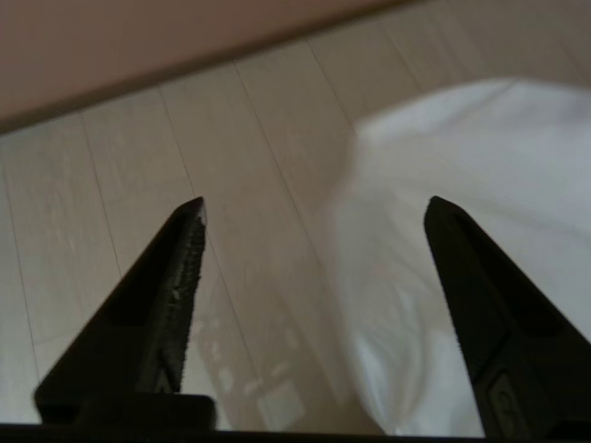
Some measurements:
> What's the depth to point (x=404, y=53)?
976 mm
> is the floor at (x=72, y=215) further away than 1000 mm from cam
(Y/N)
N
> distance from camera to point (x=241, y=113)?
927 mm
